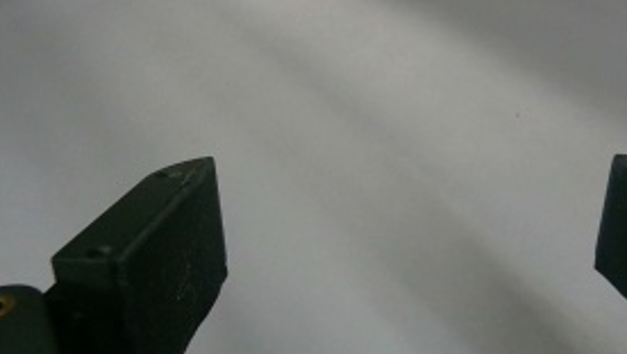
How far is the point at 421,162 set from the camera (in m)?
0.171

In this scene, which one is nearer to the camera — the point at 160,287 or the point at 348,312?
the point at 160,287

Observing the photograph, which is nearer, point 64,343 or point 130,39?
point 64,343

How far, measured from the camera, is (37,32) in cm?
31.6

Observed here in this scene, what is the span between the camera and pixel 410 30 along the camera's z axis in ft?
0.688

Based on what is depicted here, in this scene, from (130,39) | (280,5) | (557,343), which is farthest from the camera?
(130,39)

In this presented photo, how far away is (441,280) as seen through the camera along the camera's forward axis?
0.145m

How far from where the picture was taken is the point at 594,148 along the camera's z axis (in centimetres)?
15.0

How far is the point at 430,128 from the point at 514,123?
0.030 m

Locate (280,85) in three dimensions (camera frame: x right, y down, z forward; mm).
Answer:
(-13, -39, 218)

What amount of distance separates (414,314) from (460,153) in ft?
0.193

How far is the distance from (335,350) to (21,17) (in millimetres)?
305

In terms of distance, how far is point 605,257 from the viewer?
0.092 meters

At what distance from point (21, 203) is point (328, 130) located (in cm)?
14.3

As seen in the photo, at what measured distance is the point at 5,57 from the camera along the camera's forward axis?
1.024 ft

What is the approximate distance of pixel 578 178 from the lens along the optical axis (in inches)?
5.78

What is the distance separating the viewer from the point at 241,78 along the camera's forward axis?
22.9 cm

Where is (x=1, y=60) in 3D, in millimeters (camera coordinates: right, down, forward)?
(-179, -67, 313)

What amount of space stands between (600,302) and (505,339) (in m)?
0.028

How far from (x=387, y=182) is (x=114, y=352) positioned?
0.115 metres

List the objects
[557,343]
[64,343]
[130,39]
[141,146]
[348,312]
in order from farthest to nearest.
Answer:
[130,39]
[141,146]
[348,312]
[557,343]
[64,343]

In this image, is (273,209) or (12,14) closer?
(273,209)

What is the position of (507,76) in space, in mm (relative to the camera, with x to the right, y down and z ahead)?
(73, -38, 178)
